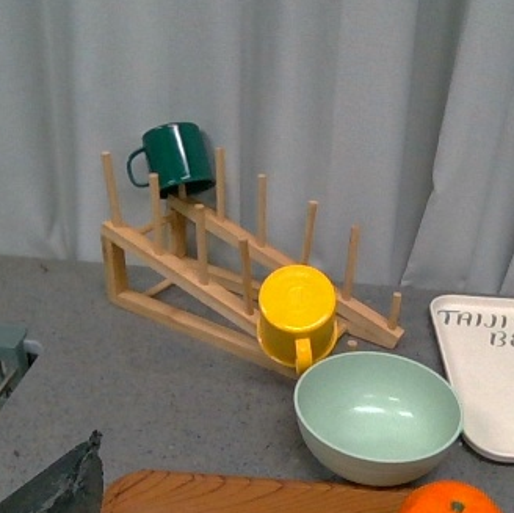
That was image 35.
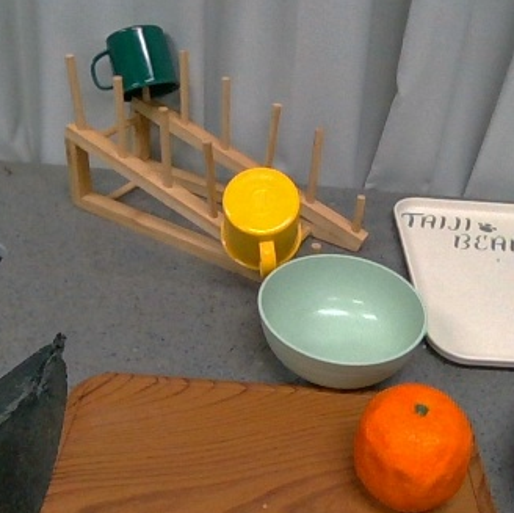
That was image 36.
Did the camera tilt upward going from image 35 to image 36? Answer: No.
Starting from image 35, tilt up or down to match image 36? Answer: Down.
